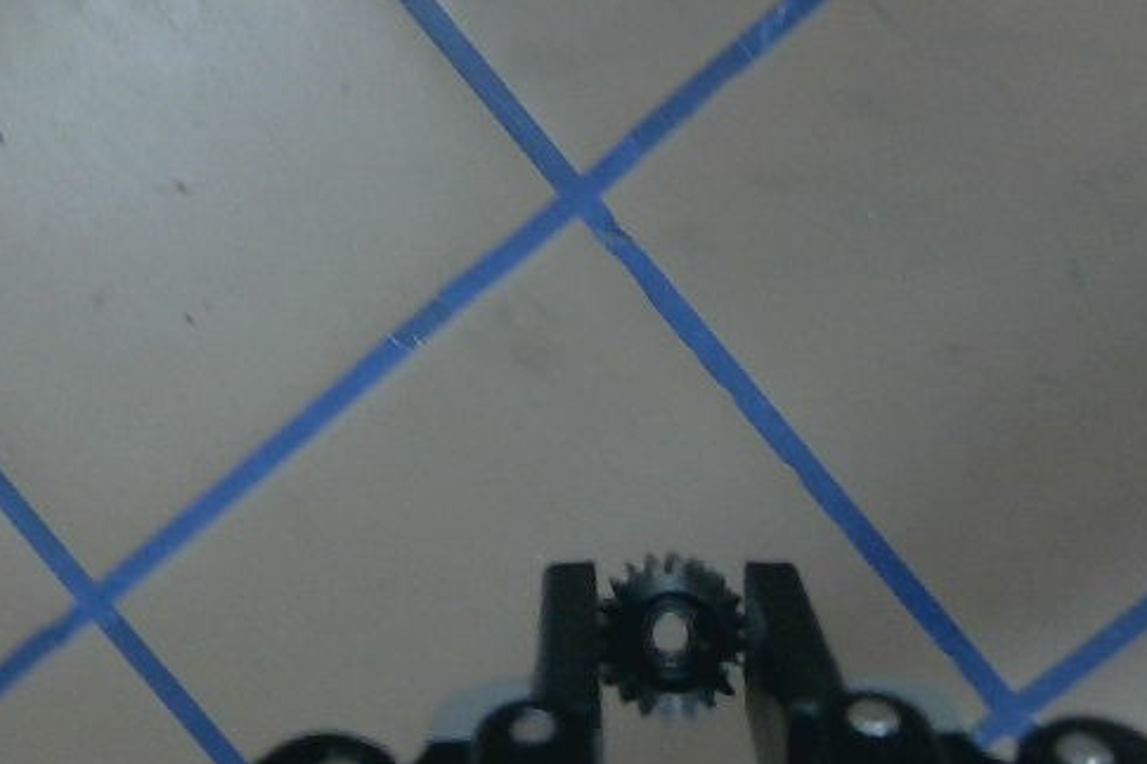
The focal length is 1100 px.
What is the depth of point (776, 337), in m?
0.384
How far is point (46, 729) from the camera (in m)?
0.419
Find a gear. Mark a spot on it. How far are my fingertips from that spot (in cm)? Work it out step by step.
Where the fingertips would meet: at (669, 632), depth: about 16.0 cm
Gear: at (670, 620), depth: about 16.1 cm
Forward = object depth - fingertip depth = 16.1 - 16.0 = 0.1 cm
Right of the fingertips: about 0.0 cm
Down from the fingertips: about -0.1 cm
Total distance = sqrt(forward^2 + right^2 + down^2) = sqrt(0.1^2 + 0.0^2 + (-0.1)^2) = 0.1 cm
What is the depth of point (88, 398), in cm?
40.7
